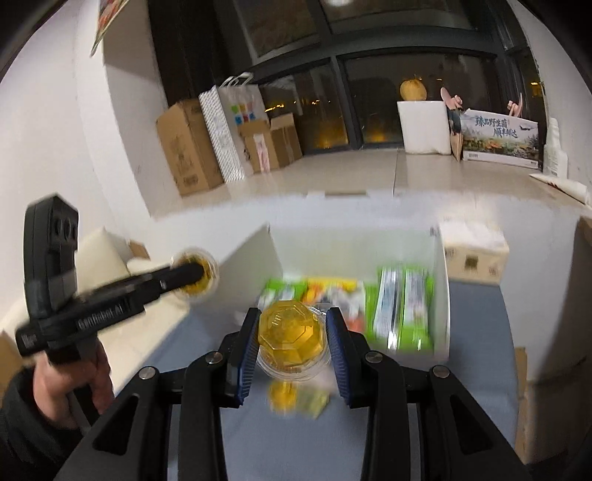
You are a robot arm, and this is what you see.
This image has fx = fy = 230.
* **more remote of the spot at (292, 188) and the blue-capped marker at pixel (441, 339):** not in frame
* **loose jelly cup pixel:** (282, 394)
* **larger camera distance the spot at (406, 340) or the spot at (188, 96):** spot at (188, 96)
